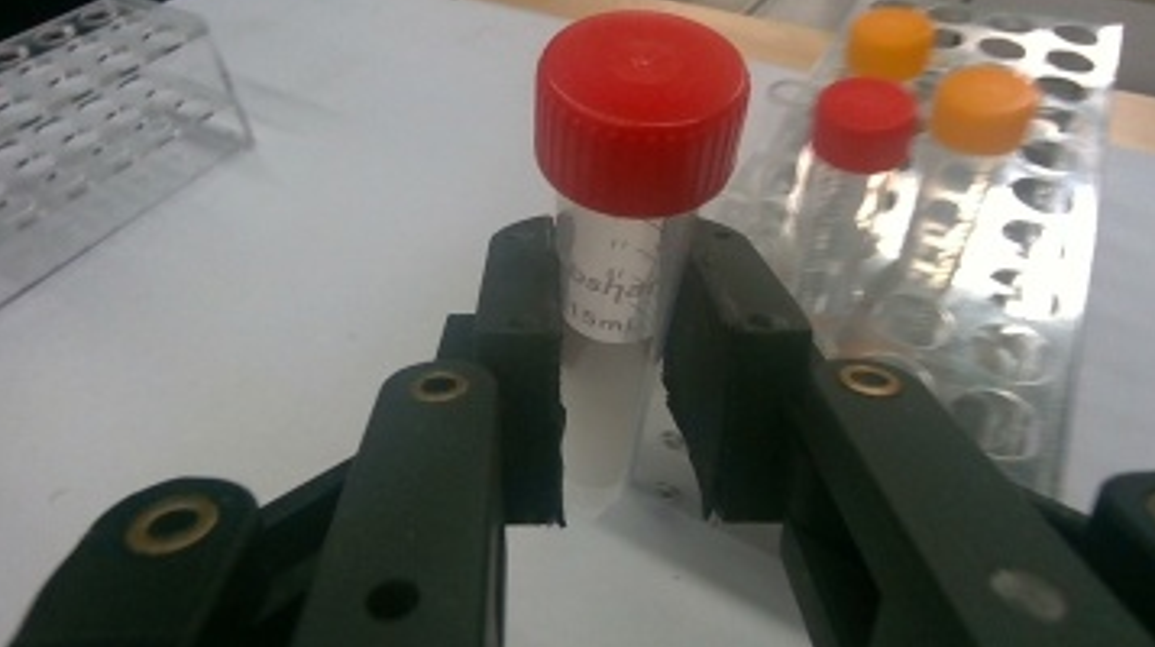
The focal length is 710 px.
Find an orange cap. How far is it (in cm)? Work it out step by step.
Pixel: (985, 95)
Opposite edges: (983, 66), (983, 153)
Size in pixels = 153 - 66 = 87 px
True size ≈ 2.0 cm
Depth = focal length · true size / size in pixels = 710 · 2.0 / 87 = 16.3 cm
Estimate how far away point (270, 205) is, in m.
0.350
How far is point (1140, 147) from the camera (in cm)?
38.1
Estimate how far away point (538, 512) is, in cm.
8.0
